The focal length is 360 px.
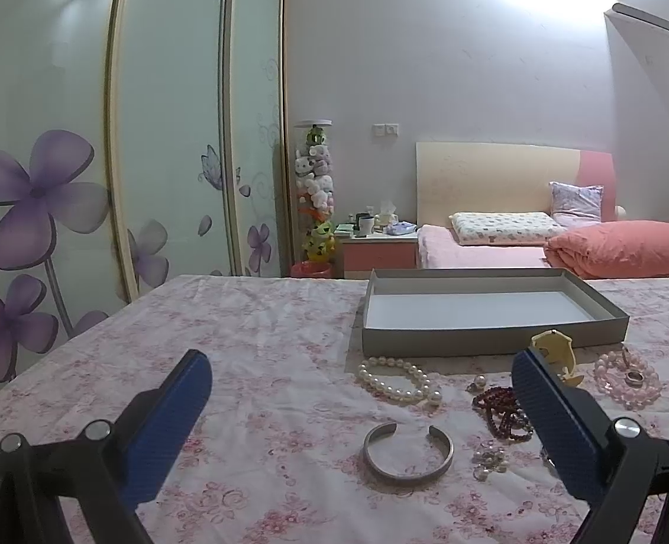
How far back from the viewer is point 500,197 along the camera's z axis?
213.9 cm

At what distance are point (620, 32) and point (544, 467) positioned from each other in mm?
3121

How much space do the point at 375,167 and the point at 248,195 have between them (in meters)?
0.911

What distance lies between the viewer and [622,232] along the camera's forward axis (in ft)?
3.679

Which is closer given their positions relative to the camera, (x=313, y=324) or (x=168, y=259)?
(x=313, y=324)

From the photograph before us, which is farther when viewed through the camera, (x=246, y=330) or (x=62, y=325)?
(x=62, y=325)

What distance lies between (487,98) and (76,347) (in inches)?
96.77

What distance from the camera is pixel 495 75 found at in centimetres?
197.8

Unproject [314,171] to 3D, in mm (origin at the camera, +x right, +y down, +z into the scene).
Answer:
(-130, -622, 2202)

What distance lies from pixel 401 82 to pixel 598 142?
1474 mm

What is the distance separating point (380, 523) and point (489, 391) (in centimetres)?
16.8

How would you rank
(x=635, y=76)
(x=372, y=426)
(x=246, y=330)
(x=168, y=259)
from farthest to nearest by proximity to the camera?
(x=635, y=76) > (x=168, y=259) > (x=246, y=330) > (x=372, y=426)

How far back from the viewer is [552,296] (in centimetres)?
48.5

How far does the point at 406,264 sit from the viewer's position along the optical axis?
6.899ft

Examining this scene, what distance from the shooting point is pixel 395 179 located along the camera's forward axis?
230.3 cm

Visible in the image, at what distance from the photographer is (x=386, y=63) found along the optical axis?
2088 mm

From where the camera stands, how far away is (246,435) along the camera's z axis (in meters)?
0.269

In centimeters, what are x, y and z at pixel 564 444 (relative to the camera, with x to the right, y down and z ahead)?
(5.5, 4.3, 6.9)

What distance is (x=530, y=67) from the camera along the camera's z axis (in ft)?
6.252

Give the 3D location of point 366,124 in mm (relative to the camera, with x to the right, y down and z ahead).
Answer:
(199, -963, 2232)

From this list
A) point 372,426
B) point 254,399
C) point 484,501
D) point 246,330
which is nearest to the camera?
point 484,501

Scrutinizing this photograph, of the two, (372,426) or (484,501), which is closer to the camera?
(484,501)

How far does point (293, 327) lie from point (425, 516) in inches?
12.08
